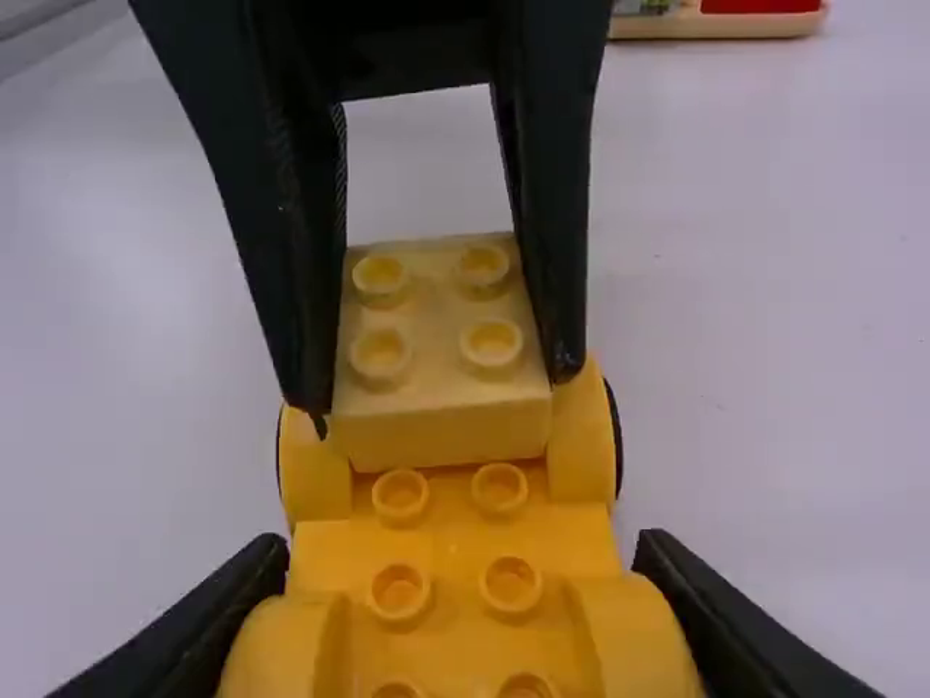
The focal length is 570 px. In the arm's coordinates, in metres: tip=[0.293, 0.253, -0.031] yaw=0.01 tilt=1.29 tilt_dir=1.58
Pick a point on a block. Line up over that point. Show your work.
Block: at (438, 322)
Where the gripper would land: (470, 564)
Offset right in the picture ~ -0.005 m
Offset up in the picture ~ 0.025 m
Picture right, in the arm's axes = (cos(yaw), sin(yaw)) = (cos(0.01), sin(0.01)) = (1.000, 0.010)
Picture up, in the arm's axes = (-sin(yaw), cos(yaw)) = (-0.010, 1.000)
Move = offset right * picture right + offset up * picture up = -0.005 * (1.000, 0.010) + 0.025 * (-0.010, 1.000) = (-0.005, 0.025) m
Target = tip + move = (0.293, 0.253) + (-0.005, 0.025) = (0.288, 0.278) m
Distance to move = sqrt((-0.005)**2 + 0.025**2) = 0.025 m
Lined up already (within 0.02 m)? 0.025 >= 0.02, so no
